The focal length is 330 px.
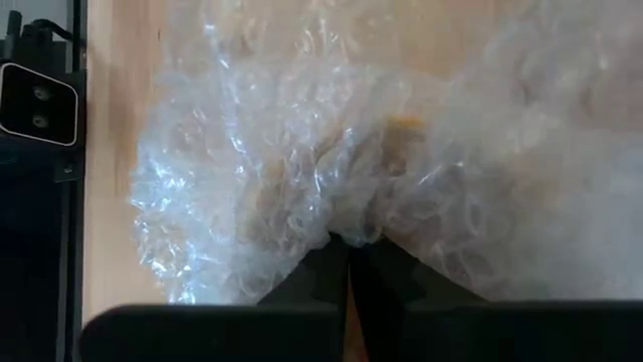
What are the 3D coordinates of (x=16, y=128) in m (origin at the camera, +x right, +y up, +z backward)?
(-0.170, 0.030, -0.181)

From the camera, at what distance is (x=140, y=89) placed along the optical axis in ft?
0.720

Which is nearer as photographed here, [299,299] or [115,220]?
[299,299]

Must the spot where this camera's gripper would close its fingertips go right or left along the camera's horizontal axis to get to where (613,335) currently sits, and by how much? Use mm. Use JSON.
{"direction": "right", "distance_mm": 21}

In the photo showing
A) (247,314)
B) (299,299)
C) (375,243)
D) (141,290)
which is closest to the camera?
(247,314)

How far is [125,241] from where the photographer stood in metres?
0.205

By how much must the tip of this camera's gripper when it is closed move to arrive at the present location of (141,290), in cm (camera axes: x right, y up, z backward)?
(-12.0, -4.7, -8.9)

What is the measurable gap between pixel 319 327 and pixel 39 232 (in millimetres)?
267

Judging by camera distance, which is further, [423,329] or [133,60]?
[133,60]

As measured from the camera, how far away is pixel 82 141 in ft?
0.717

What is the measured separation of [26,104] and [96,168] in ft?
0.168

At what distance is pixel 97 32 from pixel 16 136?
10.0cm

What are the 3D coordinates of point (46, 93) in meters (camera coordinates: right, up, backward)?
(-0.168, 0.055, -0.199)

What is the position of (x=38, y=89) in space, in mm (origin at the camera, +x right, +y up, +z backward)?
(-170, 56, -195)

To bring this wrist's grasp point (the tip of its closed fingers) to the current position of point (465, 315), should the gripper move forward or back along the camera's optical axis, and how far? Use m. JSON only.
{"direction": "back", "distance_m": 0.069}

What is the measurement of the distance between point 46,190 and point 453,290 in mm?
269

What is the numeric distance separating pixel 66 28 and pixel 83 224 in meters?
0.149

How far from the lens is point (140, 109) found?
0.218 metres

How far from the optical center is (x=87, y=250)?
8.26 inches

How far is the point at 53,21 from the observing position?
0.802 feet

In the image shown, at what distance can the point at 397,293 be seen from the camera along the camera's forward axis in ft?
0.206

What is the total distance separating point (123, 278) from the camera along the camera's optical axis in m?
0.202

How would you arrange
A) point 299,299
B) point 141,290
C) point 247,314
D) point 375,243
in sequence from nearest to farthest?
point 247,314 → point 299,299 → point 375,243 → point 141,290

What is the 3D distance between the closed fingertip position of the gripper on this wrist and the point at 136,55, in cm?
20.9

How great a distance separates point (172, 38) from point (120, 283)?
0.162 metres

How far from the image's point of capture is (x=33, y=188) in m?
0.225

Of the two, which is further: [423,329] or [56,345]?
[56,345]
